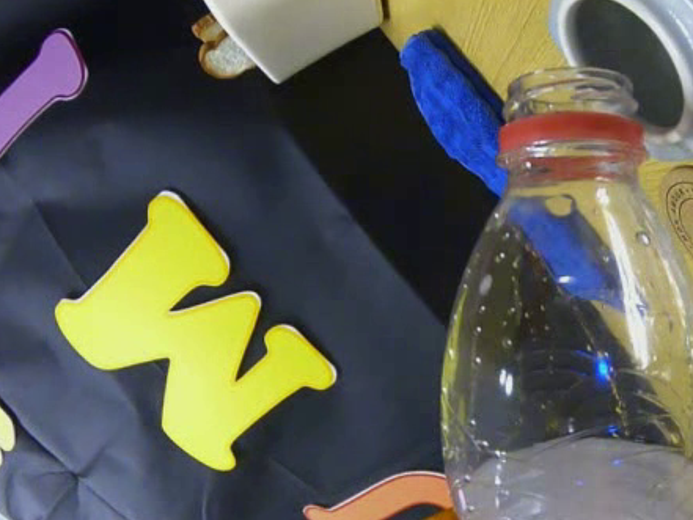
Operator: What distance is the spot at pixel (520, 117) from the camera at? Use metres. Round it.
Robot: 0.09 metres
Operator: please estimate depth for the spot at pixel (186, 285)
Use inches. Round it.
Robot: 25 inches
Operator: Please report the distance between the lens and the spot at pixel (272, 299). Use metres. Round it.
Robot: 0.62 metres
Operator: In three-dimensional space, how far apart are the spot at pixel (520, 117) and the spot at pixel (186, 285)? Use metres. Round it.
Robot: 0.61 metres
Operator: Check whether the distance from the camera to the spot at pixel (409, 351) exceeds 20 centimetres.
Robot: yes
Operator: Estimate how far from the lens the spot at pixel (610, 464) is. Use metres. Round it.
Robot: 0.07 metres
